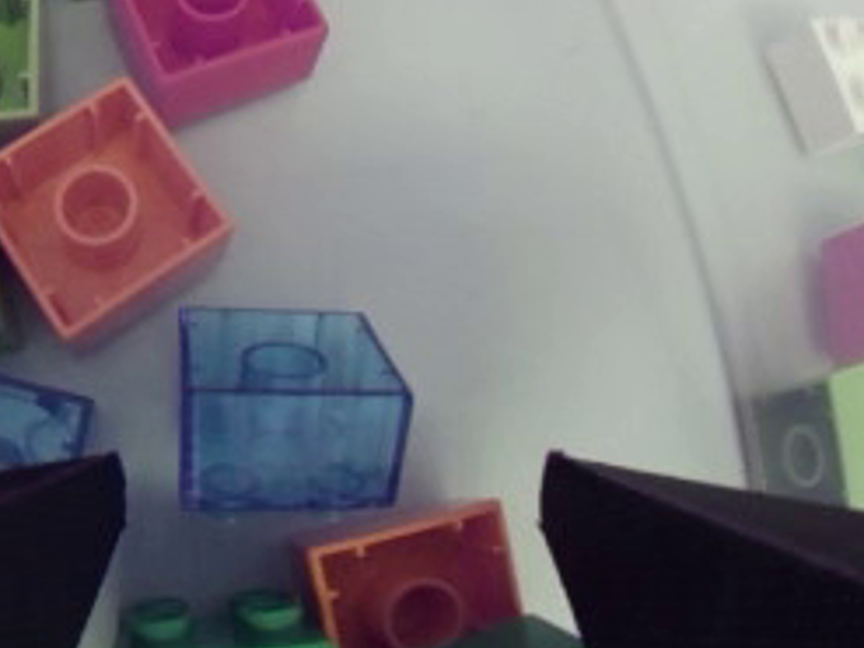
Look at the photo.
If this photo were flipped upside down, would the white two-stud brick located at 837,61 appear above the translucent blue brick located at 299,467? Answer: No
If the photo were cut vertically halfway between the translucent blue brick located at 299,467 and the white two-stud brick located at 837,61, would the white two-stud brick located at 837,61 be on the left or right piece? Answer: Right
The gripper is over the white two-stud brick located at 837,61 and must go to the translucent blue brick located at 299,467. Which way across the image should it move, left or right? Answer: Left
